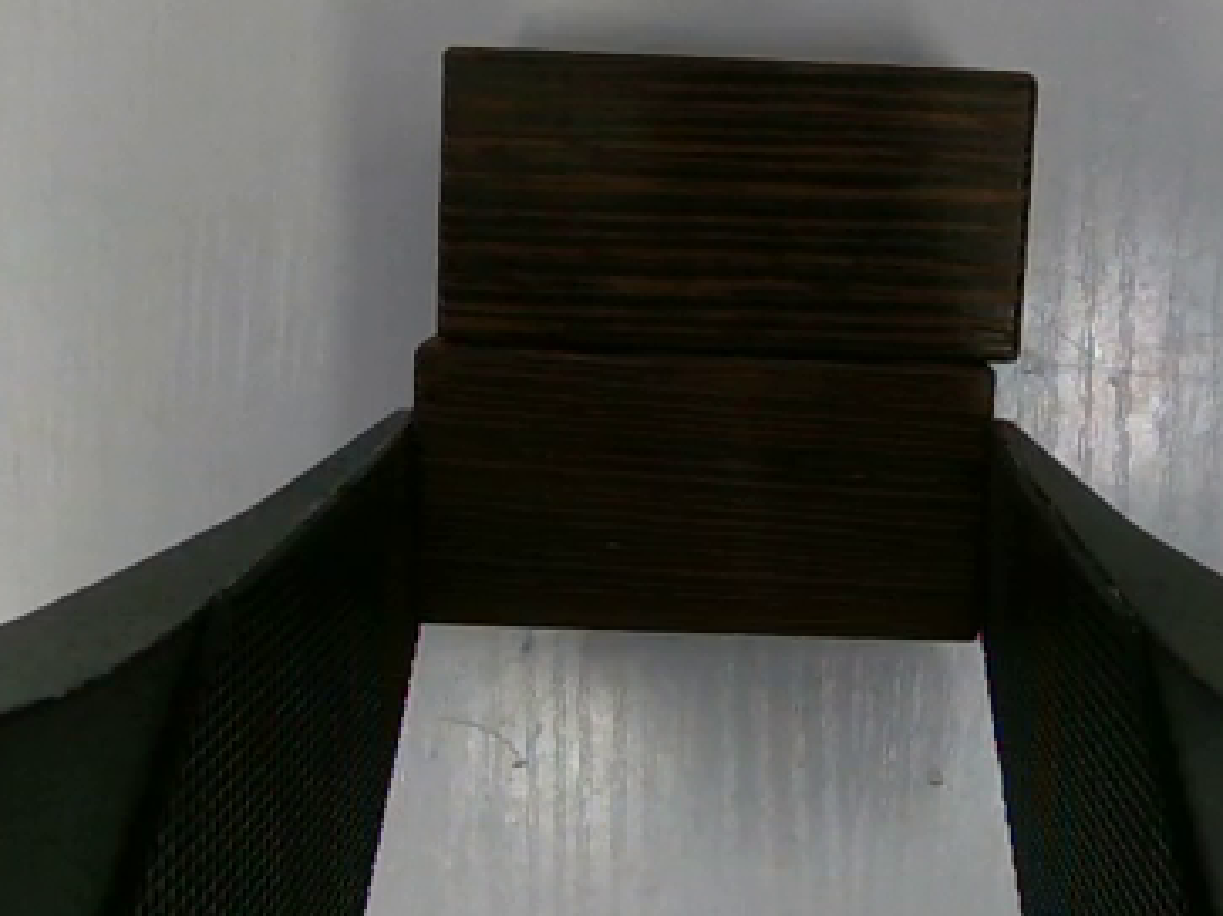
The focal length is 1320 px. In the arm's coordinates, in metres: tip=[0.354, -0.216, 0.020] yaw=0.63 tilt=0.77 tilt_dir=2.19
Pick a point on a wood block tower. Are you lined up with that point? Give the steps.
Wood block tower: pixel (736, 203)
Where the gripper would land if lowered vertically: (704, 447)
Gap right in the image: about 0.003 m
Gap up in the image: about 0.028 m
Image right, in the arm's axes = (cos(yaw), sin(yaw)) = (cos(0.63), sin(0.63)) = (0.808, 0.589)
Image up, in the arm's axes = (-sin(yaw), cos(yaw)) = (-0.589, 0.808)
Move = gap right * image right + gap up * image up = 0.003 * (0.808, 0.589) + 0.028 * (-0.589, 0.808) = (-0.014, 0.024) m
Target = tip + move = (0.354, -0.216) + (-0.014, 0.024) = (0.340, -0.192) m
Length of the move = sqrt((-0.014)^2 + 0.024^2) = 0.028 m
Lined up (within 0.02 m)? 0.028 >= 0.02, so no
